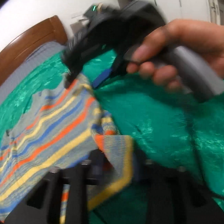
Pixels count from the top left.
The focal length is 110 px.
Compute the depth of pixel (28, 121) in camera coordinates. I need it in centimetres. 17.3 cm
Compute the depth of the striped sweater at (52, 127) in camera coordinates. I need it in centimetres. 13.6 cm
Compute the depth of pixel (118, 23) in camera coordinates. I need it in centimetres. 8.5 cm
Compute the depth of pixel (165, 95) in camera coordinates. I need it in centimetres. 12.8 cm
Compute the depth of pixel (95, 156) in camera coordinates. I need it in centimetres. 8.7 cm
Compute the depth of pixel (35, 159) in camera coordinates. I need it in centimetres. 11.0 cm
